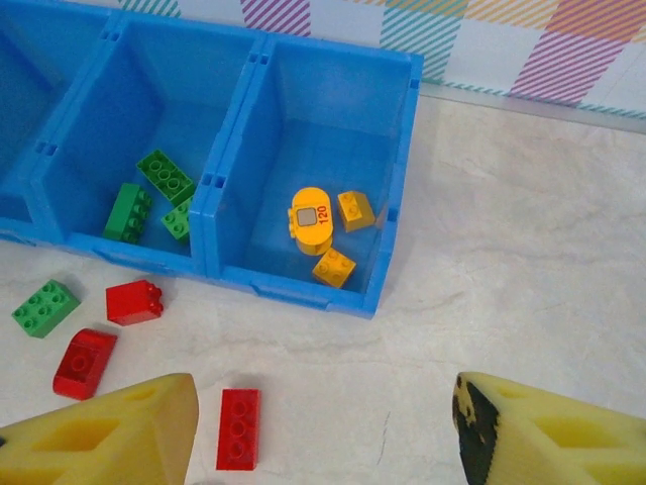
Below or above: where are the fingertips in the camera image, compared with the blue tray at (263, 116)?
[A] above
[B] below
B
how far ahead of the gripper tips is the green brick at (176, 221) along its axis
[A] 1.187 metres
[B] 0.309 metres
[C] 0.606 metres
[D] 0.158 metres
B
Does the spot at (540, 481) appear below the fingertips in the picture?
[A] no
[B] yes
B
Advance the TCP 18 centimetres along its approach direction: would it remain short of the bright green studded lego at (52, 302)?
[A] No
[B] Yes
B
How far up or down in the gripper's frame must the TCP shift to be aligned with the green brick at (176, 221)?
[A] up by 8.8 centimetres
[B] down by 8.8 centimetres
B
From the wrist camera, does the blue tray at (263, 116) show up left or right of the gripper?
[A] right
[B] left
B
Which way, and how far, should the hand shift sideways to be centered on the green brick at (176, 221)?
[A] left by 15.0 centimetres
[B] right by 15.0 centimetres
A
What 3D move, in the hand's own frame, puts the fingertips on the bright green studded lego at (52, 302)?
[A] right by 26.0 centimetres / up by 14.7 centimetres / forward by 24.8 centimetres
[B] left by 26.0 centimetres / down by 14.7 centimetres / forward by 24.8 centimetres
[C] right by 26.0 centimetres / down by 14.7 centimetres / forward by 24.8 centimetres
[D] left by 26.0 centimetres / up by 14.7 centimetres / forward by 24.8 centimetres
B
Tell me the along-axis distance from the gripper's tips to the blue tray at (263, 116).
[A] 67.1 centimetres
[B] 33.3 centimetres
B
